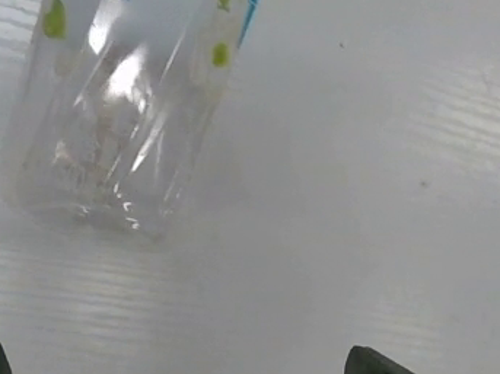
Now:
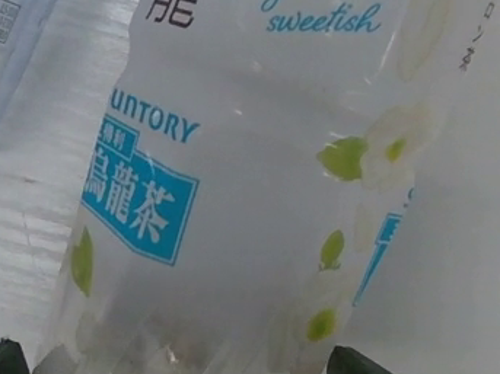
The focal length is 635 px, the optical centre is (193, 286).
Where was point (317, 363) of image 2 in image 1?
[219, 88]
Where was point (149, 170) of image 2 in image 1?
out of view
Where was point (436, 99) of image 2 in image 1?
out of view
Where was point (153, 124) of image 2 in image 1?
out of view
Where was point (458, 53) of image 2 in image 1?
out of view
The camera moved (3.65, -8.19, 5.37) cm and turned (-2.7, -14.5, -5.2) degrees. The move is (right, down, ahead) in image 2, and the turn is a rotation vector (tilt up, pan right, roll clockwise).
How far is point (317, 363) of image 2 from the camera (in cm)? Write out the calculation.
In image 1: (219, 88)
Lens distortion: small
Without the rotation = (219, 88) rotated by (2.7, 14.5, 5.2) degrees = (408, 55)
Parallax in y = 55 - 363 = -308 px
Pixels from centre = 55 - 286 = -231 px
Depth = (focal length * move down - pixels from centre * move ahead) / parallax = (635 * (-8.19) - (-231) * 5.37) / (-308) = (-5200.65 - (-1240.47)) / (-308) = -3960.18 / (-308) = 12.9 cm
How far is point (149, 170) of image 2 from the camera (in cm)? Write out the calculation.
In image 1: out of view, so can't triangulate
Depth by eye ≈ 10.7 cm
